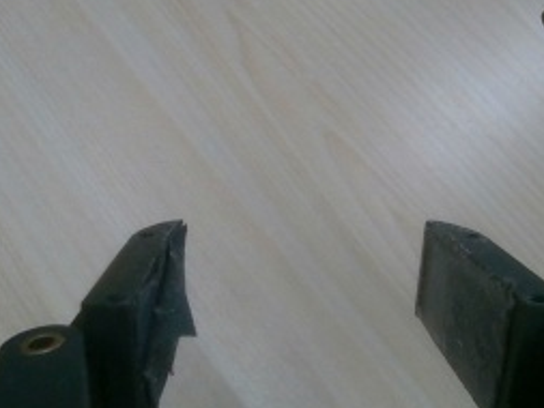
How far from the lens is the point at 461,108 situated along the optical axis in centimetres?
28.4

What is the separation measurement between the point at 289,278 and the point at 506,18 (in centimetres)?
28.7

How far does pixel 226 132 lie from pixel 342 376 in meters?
0.118

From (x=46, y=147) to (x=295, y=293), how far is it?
0.116 metres

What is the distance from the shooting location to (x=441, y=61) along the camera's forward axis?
0.301 metres

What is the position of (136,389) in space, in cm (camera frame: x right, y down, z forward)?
(-2.1, 2.9, 7.0)

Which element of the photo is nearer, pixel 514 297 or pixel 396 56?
pixel 514 297

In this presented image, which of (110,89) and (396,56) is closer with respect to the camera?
(110,89)

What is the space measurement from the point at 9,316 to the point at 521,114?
30.2 cm

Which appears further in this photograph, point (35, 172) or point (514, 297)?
point (35, 172)

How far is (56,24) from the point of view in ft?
0.710

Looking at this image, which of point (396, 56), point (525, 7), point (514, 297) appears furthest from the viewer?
point (525, 7)

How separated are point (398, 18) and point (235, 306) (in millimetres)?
226

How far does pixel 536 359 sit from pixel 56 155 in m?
0.175

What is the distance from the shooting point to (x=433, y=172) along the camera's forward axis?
0.249m

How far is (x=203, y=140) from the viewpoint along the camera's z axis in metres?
0.211

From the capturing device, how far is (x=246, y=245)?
19.2 centimetres

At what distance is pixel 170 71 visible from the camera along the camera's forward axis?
0.736 ft

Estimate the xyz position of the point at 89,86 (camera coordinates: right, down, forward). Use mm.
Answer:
(-81, -51, 205)

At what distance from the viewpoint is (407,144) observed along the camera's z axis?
253 mm

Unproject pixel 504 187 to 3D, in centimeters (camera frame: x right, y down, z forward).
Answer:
(12.8, -0.9, 26.2)

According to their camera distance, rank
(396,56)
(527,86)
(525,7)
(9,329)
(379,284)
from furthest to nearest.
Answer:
(525,7) > (527,86) > (396,56) > (379,284) > (9,329)

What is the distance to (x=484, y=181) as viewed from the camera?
259mm
